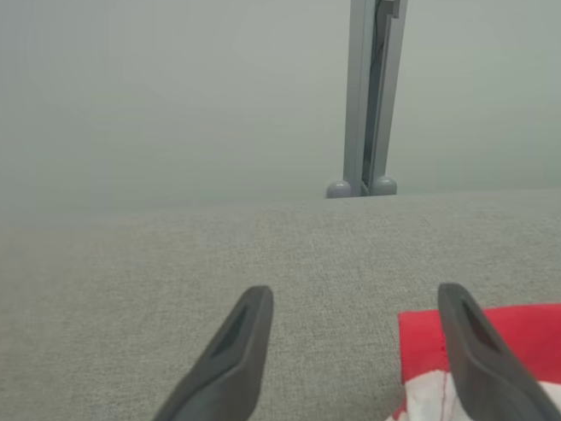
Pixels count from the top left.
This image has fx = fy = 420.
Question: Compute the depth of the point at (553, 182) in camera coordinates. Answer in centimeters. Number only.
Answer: 67.5

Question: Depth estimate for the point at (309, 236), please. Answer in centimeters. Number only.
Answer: 31.5

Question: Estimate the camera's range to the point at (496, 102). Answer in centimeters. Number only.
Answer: 60.7

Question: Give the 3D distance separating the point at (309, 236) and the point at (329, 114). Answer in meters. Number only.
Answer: 0.339

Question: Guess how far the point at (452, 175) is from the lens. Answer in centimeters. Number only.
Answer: 67.2

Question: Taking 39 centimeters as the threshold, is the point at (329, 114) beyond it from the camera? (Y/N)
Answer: Y

